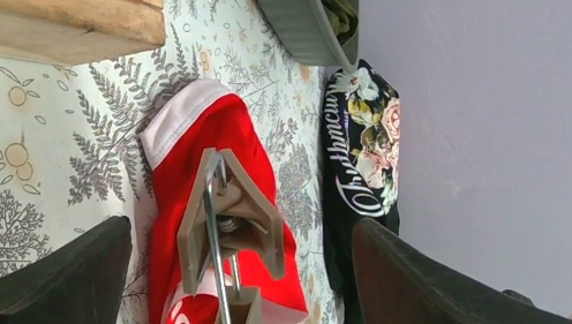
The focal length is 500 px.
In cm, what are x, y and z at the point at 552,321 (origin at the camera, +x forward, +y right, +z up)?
(7.9, 4.1, -2.5)

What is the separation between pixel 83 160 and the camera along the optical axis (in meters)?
0.228

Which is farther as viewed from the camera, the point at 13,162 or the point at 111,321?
the point at 13,162

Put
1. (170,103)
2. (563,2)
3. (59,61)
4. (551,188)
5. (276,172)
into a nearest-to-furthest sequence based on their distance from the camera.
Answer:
1. (59,61)
2. (170,103)
3. (276,172)
4. (563,2)
5. (551,188)

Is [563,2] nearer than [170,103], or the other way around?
[170,103]

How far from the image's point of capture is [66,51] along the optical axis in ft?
0.623

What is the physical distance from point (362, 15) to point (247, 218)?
2.143 feet

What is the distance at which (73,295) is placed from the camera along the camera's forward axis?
0.320ft

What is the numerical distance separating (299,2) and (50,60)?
0.885 feet

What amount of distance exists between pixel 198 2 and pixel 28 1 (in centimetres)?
22.4

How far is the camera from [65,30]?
0.524 ft

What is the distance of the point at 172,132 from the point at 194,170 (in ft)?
0.086

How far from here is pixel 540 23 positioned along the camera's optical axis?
0.683 metres

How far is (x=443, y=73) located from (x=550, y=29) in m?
0.143

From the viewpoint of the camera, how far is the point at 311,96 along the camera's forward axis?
0.614 metres

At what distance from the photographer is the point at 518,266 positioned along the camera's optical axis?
2.495 ft

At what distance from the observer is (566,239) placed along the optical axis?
73.3 cm

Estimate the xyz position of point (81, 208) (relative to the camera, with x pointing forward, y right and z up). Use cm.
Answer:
(22.5, -9.6, -2.2)

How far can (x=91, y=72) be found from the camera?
0.238m

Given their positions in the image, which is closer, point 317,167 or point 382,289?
point 382,289

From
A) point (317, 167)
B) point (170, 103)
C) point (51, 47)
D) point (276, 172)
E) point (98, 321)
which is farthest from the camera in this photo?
point (317, 167)

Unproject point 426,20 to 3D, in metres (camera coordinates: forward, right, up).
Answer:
(0.719, 0.197, 0.201)

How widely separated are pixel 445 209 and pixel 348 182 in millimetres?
237
